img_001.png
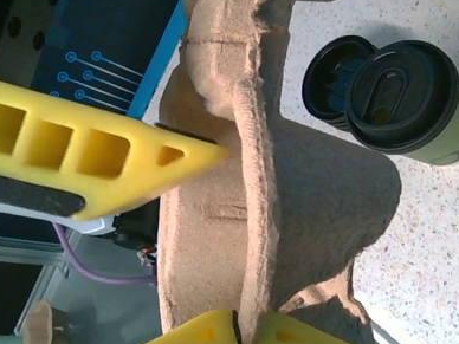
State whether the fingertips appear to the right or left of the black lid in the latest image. left
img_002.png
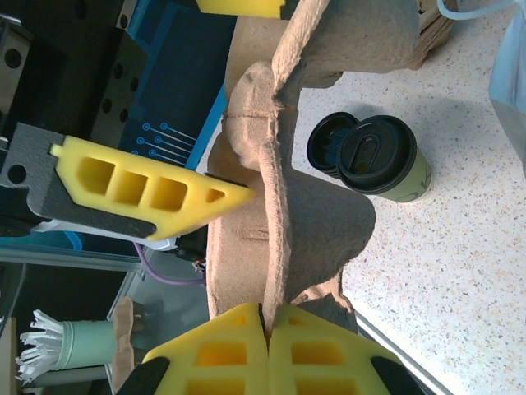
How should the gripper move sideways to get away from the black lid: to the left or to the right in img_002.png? left
